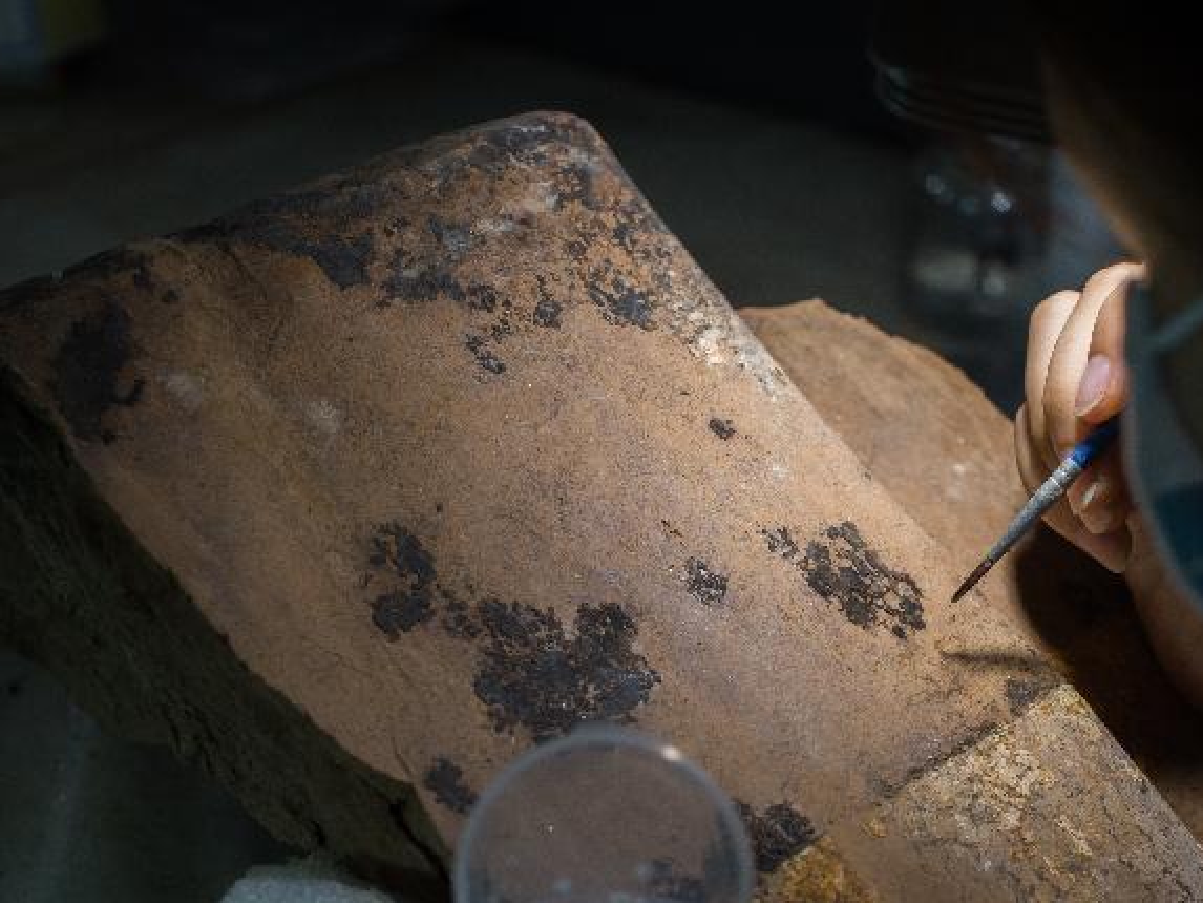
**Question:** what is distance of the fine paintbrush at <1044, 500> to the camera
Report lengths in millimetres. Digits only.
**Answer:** 750

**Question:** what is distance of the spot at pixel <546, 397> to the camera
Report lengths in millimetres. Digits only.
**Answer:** 727

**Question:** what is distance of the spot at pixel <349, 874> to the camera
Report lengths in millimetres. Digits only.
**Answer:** 666

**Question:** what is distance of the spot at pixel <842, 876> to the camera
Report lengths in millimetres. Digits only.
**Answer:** 664

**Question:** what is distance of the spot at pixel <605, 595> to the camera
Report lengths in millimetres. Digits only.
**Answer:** 692

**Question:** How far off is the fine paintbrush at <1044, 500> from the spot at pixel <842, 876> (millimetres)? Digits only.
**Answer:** 145

